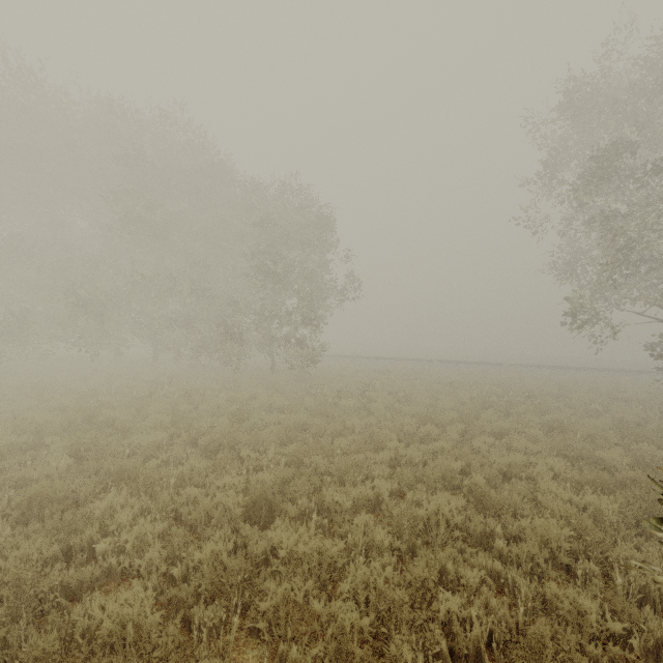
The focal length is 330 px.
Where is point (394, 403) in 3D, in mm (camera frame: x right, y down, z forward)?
(2666, 3063, 14102)

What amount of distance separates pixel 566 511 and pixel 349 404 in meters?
8.33

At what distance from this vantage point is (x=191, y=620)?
3.67 m

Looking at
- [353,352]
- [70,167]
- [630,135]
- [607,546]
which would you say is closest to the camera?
[607,546]

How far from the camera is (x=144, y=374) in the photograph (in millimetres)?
18000

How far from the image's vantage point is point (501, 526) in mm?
5625

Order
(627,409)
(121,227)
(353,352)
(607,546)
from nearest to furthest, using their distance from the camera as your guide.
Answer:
(607,546) < (627,409) < (121,227) < (353,352)

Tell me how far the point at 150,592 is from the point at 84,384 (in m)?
15.2

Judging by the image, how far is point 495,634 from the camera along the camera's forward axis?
3.56 metres

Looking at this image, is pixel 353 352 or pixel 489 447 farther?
pixel 353 352

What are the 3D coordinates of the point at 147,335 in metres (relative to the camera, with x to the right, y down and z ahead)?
(-11.37, 0.22, 20.50)

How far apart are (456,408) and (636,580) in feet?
31.2

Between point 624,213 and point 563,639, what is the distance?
532 inches

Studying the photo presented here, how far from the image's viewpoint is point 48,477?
663 cm

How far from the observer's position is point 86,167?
21.0m

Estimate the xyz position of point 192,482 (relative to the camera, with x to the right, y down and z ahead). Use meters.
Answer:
(-2.80, 3.03, 6.66)

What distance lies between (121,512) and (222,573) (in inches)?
101

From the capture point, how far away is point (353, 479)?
6867 mm

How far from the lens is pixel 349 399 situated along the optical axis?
13750mm

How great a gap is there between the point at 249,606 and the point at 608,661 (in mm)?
3833

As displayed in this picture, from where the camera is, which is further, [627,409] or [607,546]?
[627,409]

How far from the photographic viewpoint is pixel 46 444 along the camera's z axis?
8914mm

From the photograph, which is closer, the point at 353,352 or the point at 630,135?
the point at 630,135
